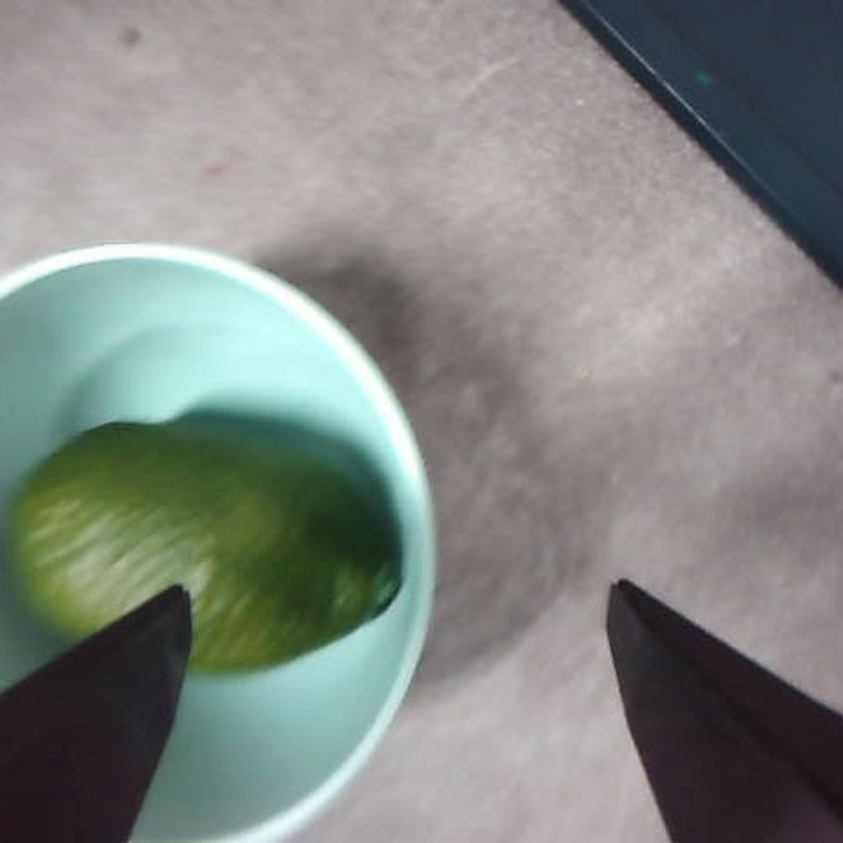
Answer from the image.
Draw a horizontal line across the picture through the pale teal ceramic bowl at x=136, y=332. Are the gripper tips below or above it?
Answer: Below.
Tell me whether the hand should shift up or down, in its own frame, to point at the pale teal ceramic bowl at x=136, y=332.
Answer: Up.
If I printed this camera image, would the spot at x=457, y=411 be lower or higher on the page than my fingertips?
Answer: Higher.
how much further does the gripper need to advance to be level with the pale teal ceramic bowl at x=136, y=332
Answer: Approximately 3.1 inches.
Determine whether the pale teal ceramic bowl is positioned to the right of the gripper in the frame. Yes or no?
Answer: No
